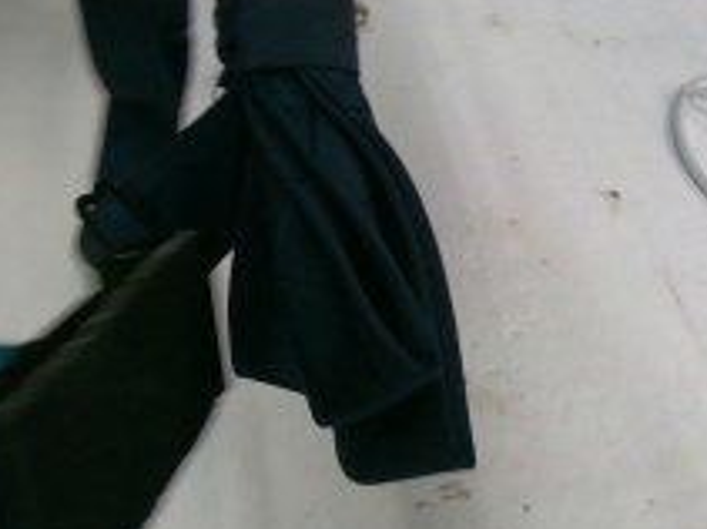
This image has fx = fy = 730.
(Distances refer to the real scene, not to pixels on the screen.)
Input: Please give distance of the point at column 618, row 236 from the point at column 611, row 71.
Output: 11 cm.
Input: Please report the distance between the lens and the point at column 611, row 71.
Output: 34 cm.
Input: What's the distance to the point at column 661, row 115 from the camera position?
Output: 33 cm.
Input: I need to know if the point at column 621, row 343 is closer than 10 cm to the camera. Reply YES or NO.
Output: NO.
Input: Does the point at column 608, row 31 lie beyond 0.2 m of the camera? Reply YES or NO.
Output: YES.
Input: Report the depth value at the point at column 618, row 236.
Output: 27 cm.
